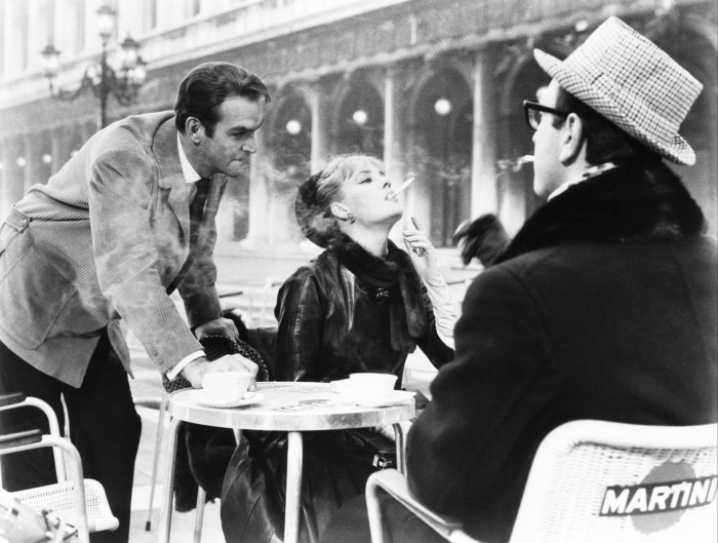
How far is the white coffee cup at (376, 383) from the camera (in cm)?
176.5
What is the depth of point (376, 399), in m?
1.77
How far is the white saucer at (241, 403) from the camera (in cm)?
173.5
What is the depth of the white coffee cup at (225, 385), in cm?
170.2
